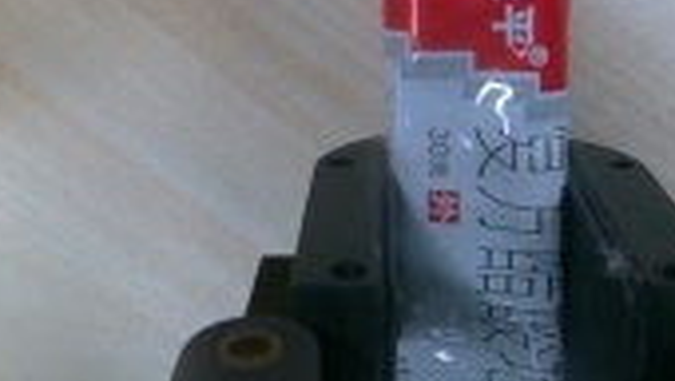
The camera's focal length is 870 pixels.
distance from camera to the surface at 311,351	7.2 cm
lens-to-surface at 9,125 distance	14.2 cm
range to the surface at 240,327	7.5 cm
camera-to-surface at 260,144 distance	13.3 cm
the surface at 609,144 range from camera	12.3 cm
